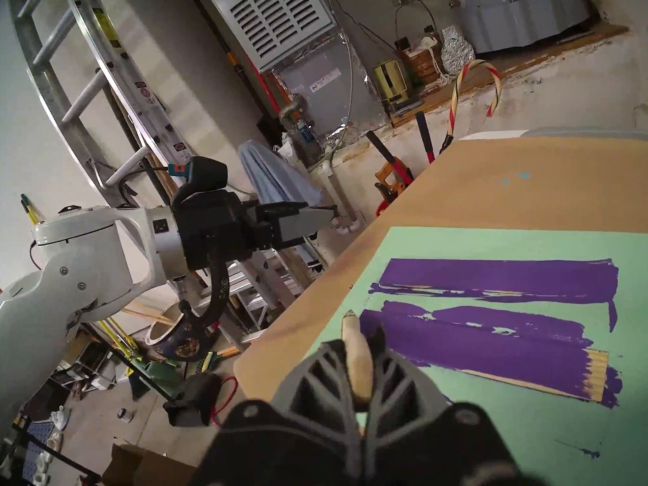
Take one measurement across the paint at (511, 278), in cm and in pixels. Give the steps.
True size ≈ 20.5 cm
Edge pixels: (390, 260), (614, 295)
Size in the image = sqrt((614 - 390)^2 + (295 - 260)^2) = 227 px
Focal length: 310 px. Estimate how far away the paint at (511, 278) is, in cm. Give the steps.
Depth = focal length * true size / size in the image = 310 * 20.5 / 227 = 28.0 cm
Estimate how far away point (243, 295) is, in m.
1.48
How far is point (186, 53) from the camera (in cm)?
117.9
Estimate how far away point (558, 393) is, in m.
0.17
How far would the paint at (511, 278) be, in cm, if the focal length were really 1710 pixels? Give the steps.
Depth = focal length * true size / size in the image = 1710 * 20.5 / 227 = 154.4 cm
